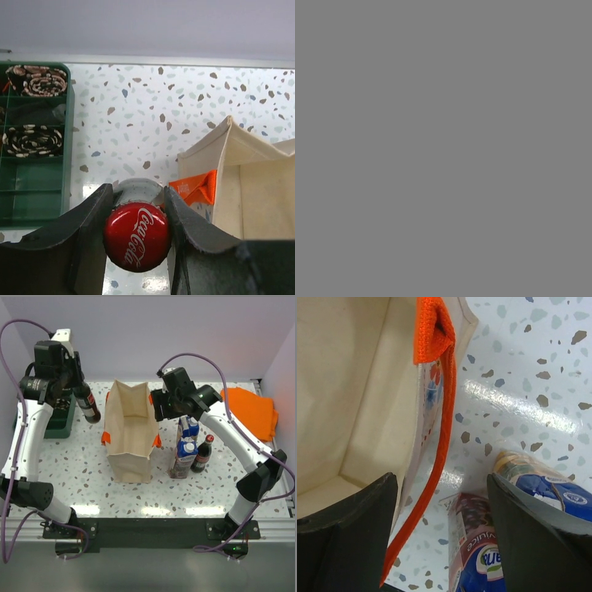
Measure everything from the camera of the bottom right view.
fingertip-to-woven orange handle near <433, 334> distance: 0.082 m
